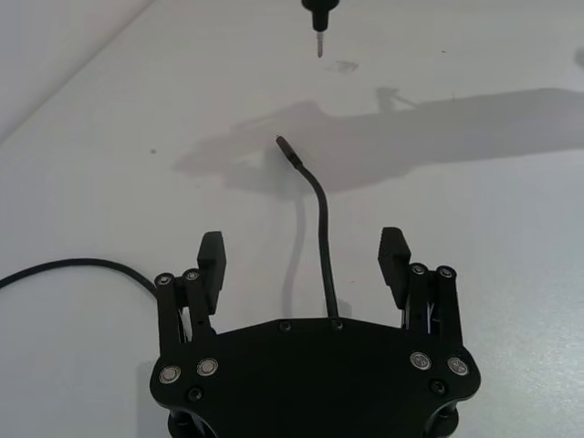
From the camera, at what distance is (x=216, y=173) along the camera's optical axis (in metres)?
0.270

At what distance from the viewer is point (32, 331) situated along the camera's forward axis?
217 millimetres

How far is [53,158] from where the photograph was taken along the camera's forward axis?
0.296 metres

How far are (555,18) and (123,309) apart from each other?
455 mm

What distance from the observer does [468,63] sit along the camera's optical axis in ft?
1.041

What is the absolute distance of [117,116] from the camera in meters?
0.322

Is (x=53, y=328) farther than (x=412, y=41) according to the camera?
No

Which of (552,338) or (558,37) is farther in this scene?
(558,37)

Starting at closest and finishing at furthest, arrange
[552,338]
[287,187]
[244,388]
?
[244,388]
[552,338]
[287,187]

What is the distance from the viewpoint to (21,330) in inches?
8.57

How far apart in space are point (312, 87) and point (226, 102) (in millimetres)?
78

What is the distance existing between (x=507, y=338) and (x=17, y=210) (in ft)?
1.093

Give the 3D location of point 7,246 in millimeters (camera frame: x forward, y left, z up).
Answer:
(247, 199, -23)

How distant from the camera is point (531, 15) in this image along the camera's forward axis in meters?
0.355

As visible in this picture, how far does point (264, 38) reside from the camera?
380mm

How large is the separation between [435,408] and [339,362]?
0.085 feet

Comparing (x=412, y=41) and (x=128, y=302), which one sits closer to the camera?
(x=128, y=302)

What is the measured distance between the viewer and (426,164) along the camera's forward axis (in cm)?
25.4

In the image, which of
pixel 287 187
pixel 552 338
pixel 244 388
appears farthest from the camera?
pixel 287 187

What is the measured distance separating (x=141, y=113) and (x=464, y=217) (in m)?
0.278

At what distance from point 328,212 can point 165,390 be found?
6.44 inches

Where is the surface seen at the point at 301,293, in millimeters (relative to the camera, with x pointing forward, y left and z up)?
(211, -5, -47)

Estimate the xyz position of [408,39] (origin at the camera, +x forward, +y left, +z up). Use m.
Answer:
(0.350, -0.113, 0.170)
